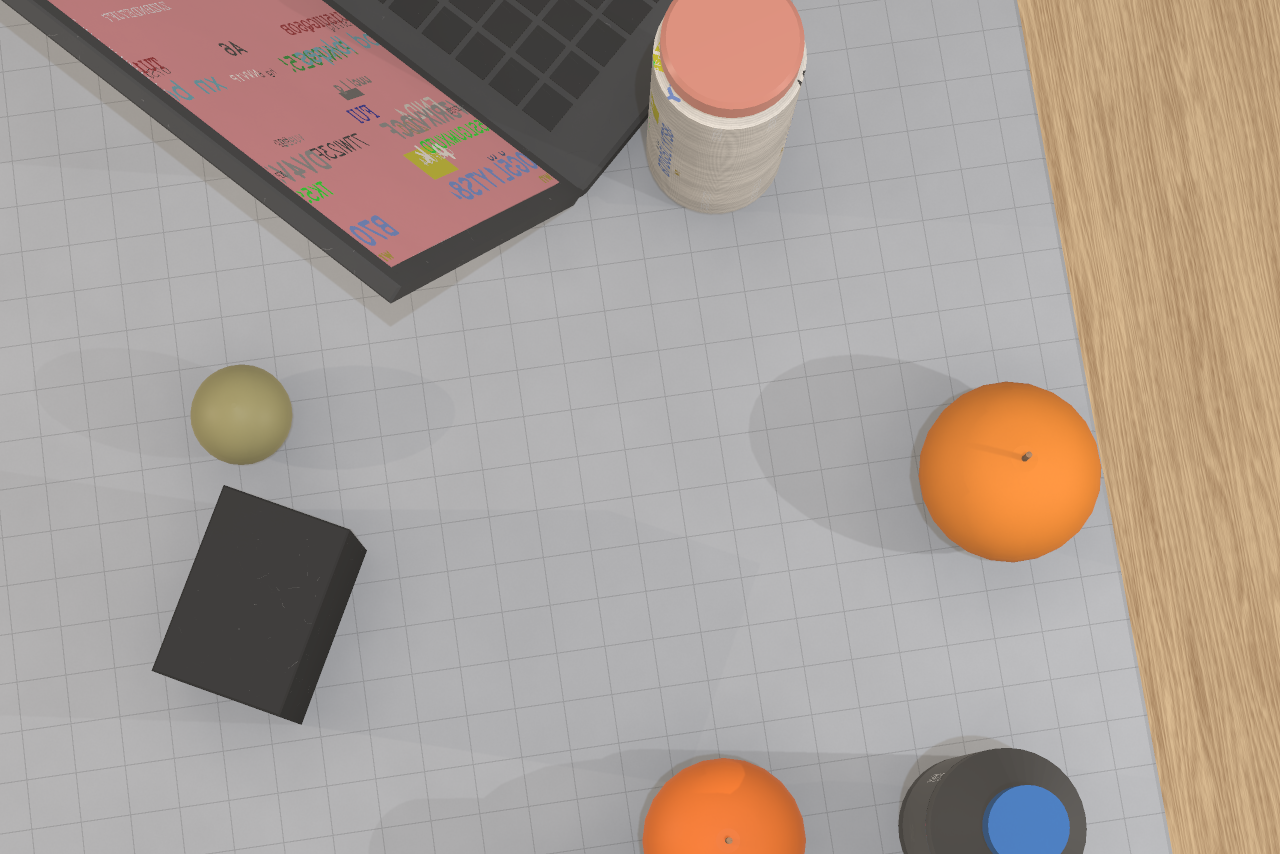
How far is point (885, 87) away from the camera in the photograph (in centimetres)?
104.6

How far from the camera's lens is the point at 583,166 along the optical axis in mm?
1025

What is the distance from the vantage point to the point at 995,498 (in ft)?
3.112

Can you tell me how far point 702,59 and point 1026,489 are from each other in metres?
0.220

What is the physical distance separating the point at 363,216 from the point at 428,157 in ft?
0.288

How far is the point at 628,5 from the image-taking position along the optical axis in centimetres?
103.7

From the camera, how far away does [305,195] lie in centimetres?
86.0

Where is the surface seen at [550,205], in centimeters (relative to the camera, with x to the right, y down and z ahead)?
(-3.8, -9.4, 98.9)

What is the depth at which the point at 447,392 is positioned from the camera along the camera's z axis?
101.9 cm

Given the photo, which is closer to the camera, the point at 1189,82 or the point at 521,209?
the point at 521,209

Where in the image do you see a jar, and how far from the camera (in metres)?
[723, 99], 0.887 metres

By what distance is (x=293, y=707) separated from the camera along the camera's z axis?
951 millimetres

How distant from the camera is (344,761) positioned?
0.990m

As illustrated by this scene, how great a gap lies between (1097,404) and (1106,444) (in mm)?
32

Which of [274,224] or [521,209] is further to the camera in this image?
[274,224]

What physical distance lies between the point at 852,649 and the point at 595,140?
24.9 cm

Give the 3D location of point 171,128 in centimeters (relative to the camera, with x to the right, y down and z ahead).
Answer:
(-17.2, -11.0, 85.8)

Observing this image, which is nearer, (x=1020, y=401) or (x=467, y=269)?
(x=1020, y=401)
